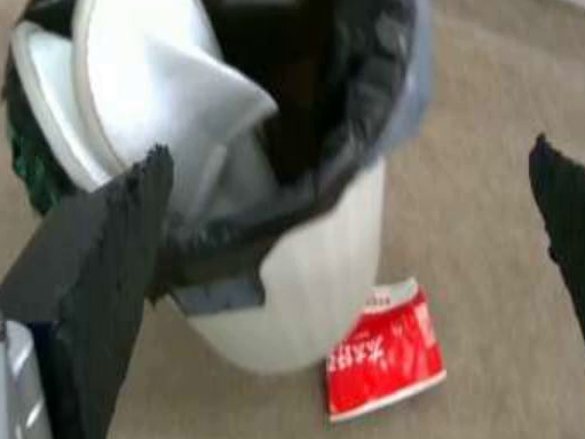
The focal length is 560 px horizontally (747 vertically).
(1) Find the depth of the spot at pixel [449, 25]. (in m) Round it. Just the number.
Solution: 1.05
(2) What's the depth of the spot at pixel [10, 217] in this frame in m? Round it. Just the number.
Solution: 0.59
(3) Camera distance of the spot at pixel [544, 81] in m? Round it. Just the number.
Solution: 1.09
